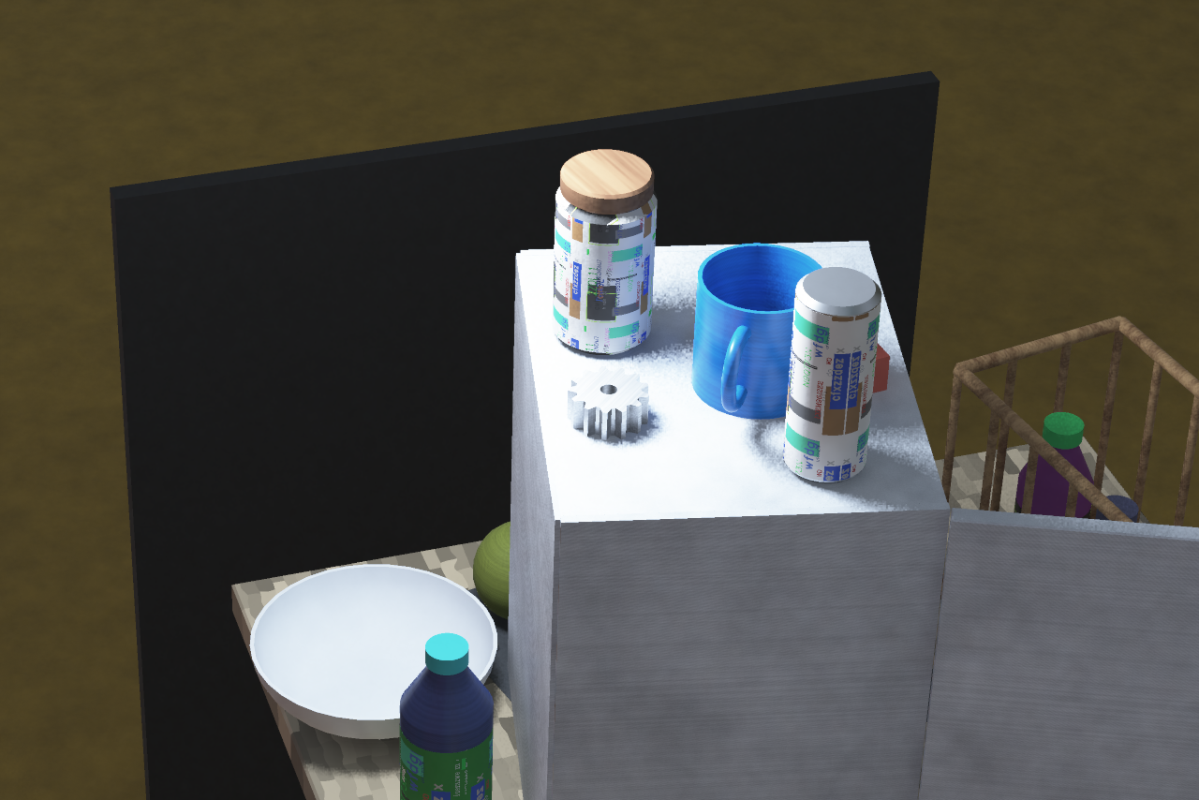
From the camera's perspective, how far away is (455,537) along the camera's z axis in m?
3.15

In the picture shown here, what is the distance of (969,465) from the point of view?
9.155 feet

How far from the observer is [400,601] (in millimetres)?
2574

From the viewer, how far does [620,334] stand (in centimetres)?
223.0

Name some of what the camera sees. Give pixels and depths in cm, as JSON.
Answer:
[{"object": "mug", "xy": [747, 328], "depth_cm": 214.7}, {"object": "jar", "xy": [604, 252], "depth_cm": 219.1}]

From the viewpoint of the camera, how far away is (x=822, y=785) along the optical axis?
88.08 inches

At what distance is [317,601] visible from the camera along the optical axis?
256.2cm

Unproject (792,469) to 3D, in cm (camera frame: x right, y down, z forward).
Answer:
(12.2, 4.4, 213.5)

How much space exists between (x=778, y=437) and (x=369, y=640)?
514 mm

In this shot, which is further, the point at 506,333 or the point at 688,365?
the point at 506,333

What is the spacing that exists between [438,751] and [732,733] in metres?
0.23

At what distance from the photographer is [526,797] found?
2398mm

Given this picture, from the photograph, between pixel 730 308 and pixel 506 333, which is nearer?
pixel 730 308

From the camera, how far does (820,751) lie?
2.22 m

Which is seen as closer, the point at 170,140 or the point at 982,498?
the point at 982,498

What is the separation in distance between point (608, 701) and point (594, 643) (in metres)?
0.05

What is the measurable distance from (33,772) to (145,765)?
2.032 ft

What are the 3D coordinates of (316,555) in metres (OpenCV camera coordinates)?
(-0.261, 0.143, 3.104)
